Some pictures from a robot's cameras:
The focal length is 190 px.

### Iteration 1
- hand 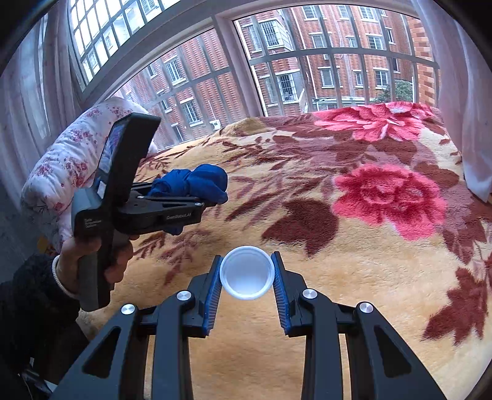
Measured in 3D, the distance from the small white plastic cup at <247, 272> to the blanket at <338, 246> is 157 mm.
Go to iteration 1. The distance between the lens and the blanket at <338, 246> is 208 mm.

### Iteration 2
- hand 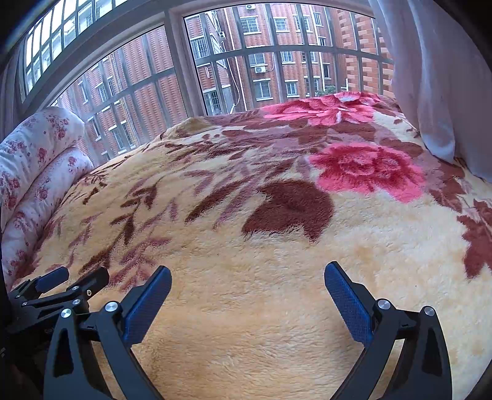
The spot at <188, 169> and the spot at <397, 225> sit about 310 mm from each other.
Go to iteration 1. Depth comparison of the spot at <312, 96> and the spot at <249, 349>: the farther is the spot at <312, 96>.
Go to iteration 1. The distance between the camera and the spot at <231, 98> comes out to 636 mm.
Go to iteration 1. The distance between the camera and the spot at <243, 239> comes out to 263 mm.
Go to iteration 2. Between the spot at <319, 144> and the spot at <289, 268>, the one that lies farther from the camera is the spot at <319, 144>.
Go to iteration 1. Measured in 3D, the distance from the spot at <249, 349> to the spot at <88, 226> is 167 mm.
